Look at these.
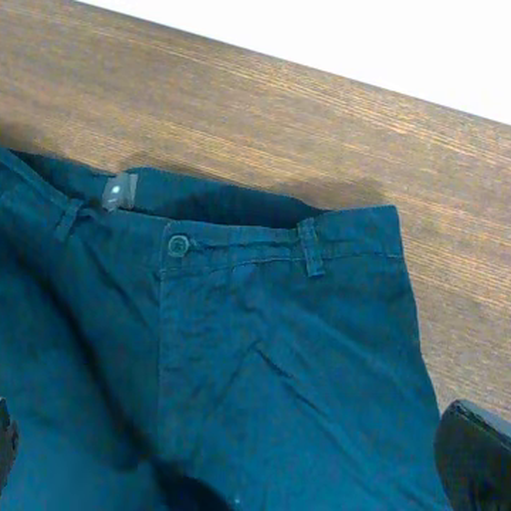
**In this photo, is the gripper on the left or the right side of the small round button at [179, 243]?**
Right.

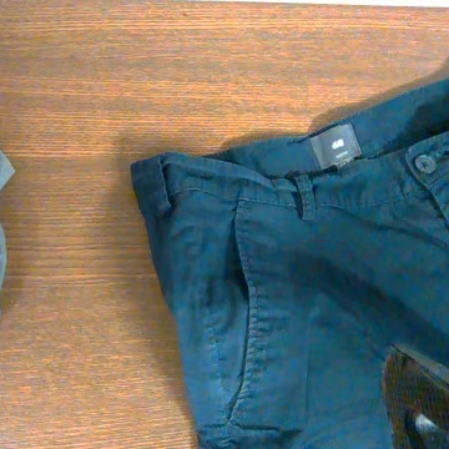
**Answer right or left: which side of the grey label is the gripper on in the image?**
Left.

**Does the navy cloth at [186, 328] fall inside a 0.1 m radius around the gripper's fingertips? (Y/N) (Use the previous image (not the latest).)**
N.

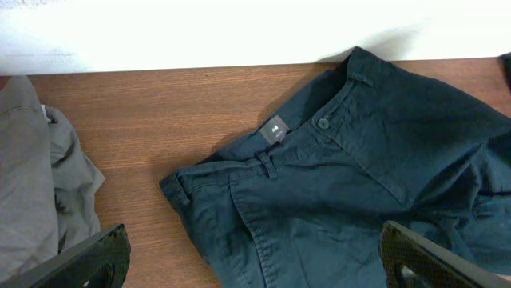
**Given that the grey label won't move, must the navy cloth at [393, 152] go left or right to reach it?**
Left.

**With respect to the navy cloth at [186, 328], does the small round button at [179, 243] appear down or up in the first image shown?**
Up.

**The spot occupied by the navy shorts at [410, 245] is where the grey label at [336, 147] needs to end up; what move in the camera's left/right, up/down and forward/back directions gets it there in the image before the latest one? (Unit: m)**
0.06 m right / 0.08 m down / 0.01 m back.

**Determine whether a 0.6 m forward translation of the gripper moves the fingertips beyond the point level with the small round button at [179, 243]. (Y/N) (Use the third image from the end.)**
Y.

